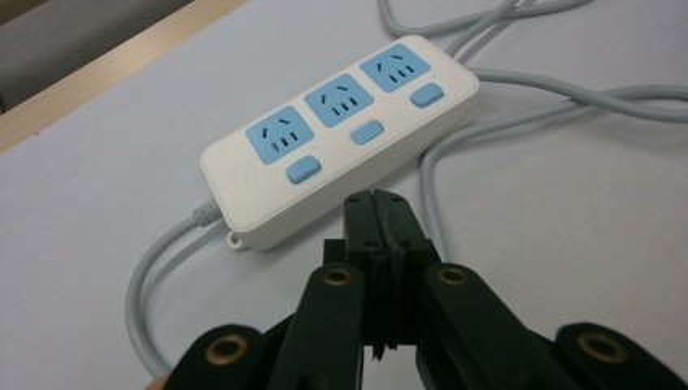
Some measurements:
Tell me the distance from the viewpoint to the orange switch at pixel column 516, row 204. not found
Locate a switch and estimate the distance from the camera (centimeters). column 302, row 171, 19.3 cm
